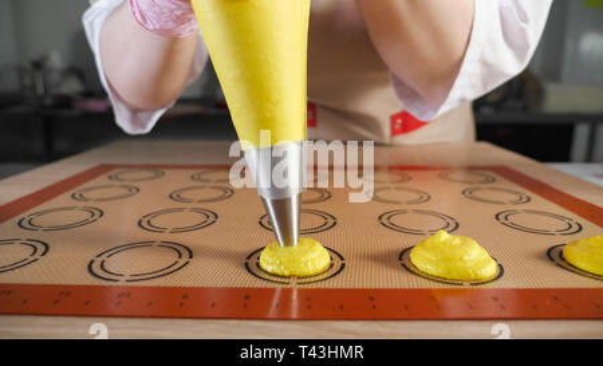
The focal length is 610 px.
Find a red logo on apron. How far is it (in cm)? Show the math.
Position in the image: (405, 124)
Edges: (391, 125), (428, 122)
Size in pixels = √((428 - 391)² + (125 - 122)²) = 37 px
Real size ≈ 3.4 cm
Depth = focal length · real size / size in pixels = 610 · 3.4 / 37 = 56.1 cm
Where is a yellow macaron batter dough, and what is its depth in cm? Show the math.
Position in the image: (453, 258)
Edges: (412, 250), (497, 267)
Size in pixels = √((497 - 412)² + (267 - 250)²) = 87 px
Real size ≈ 4.4 cm
Depth = focal length · real size / size in pixels = 610 · 4.4 / 87 = 30.9 cm
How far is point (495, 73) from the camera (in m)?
0.43
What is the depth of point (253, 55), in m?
0.27
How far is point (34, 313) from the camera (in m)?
0.28
